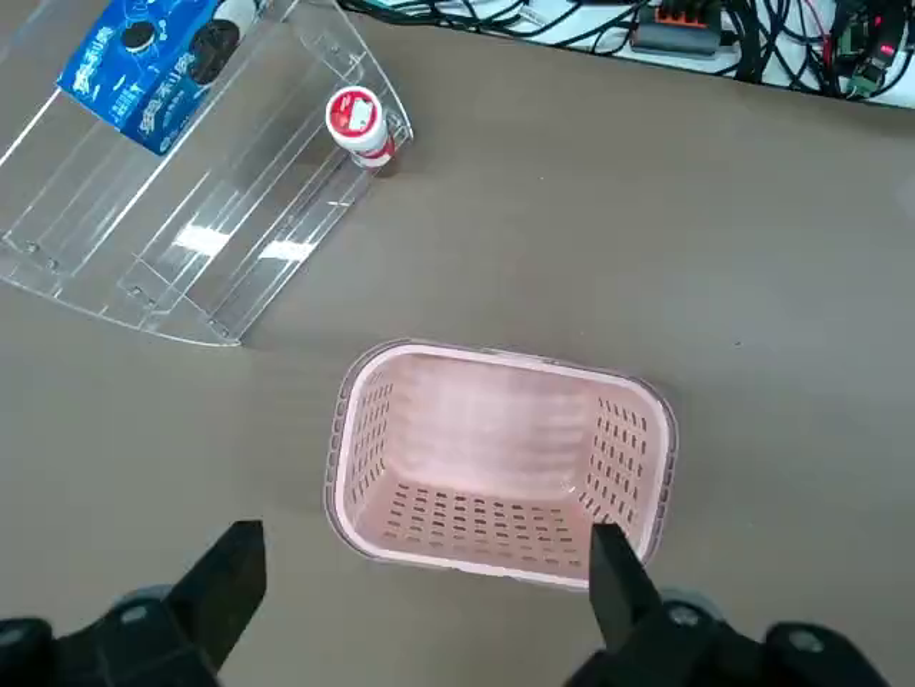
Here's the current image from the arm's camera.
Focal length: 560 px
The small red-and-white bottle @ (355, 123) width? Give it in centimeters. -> 5.4 centimeters
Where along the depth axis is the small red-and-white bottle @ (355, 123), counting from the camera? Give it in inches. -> 20.4 inches
